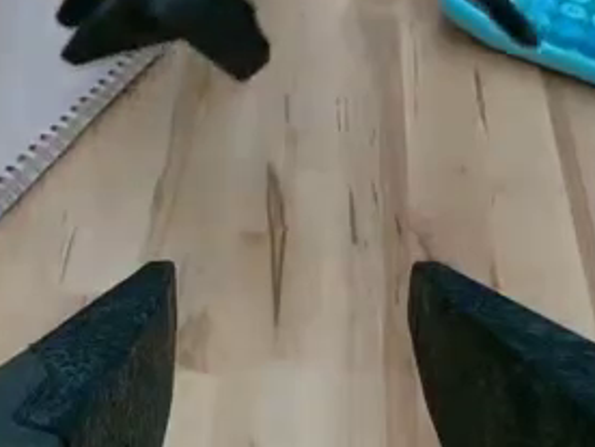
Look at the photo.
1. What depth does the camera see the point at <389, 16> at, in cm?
approx. 46.8 centimetres
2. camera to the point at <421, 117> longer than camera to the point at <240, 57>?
yes
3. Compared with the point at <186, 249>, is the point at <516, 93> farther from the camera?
yes
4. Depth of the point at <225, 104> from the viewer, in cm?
approx. 40.4 centimetres
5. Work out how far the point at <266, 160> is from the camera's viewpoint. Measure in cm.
approx. 38.3 centimetres
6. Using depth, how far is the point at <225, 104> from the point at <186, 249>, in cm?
approx. 10.2 centimetres
